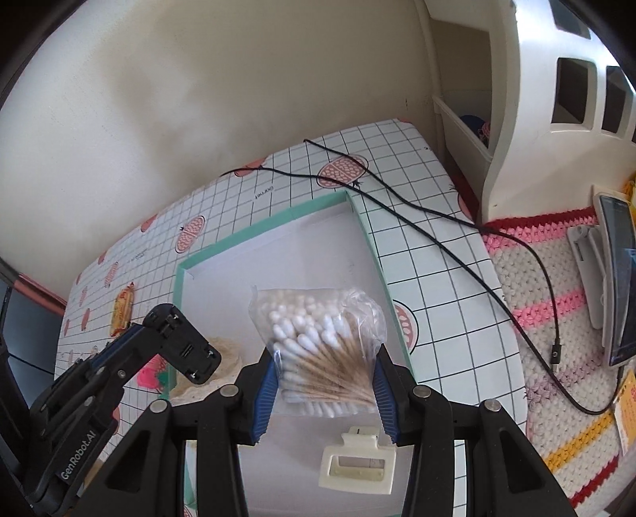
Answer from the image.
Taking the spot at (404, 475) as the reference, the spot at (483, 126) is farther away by 13.6 centimeters.
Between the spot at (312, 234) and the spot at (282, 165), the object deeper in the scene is the spot at (282, 165).
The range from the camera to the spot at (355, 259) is 22.6 centimeters.
